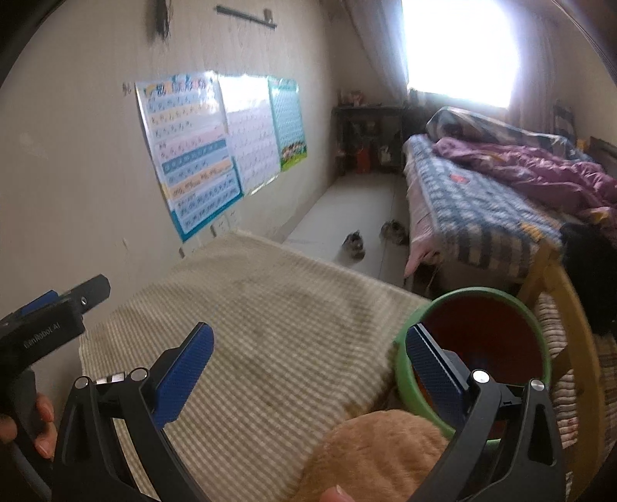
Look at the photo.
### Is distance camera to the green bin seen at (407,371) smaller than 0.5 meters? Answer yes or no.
Yes.

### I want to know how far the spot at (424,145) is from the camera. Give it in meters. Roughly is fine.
1.23 meters.

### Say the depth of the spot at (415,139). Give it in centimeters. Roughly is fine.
150 centimeters.

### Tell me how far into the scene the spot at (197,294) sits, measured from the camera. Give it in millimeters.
441 millimeters.

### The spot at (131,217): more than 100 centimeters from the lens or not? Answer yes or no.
No.

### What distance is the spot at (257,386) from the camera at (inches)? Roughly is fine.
11 inches.

